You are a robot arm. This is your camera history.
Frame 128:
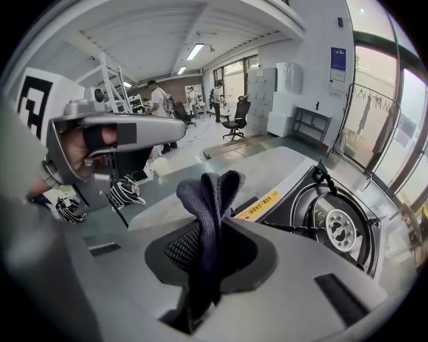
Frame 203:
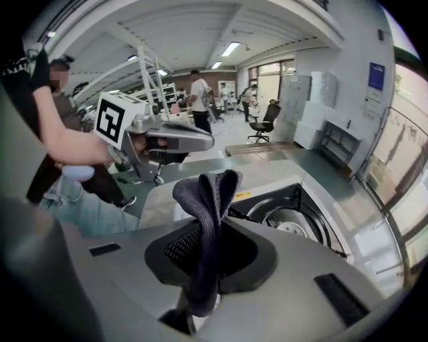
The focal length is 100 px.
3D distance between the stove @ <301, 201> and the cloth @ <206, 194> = 0.7 feet
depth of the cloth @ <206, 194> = 0.3 feet
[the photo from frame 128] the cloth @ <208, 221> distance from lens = 0.3 feet
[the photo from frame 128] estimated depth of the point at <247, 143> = 6.8 feet
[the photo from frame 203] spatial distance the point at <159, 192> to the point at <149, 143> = 0.8 feet
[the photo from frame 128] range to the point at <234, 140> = 8.5 feet
